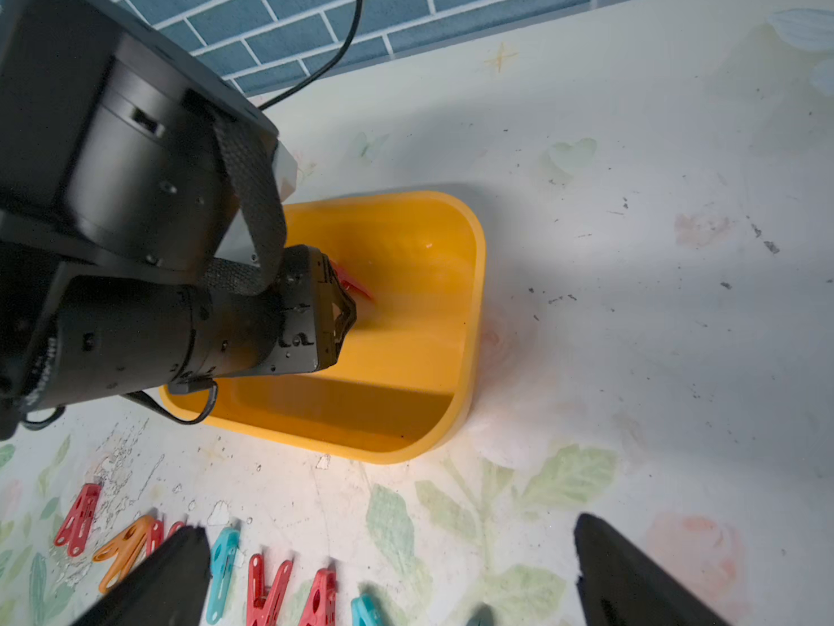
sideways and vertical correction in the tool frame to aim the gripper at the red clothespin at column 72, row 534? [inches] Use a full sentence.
The alignment correction needed for the red clothespin at column 72, row 534 in the gripper's own frame is 11.3 inches left and 9.2 inches down.

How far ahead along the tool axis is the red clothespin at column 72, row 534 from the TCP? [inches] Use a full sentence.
The along-axis distance from the fingertips to the red clothespin at column 72, row 534 works out to 6.5 inches.

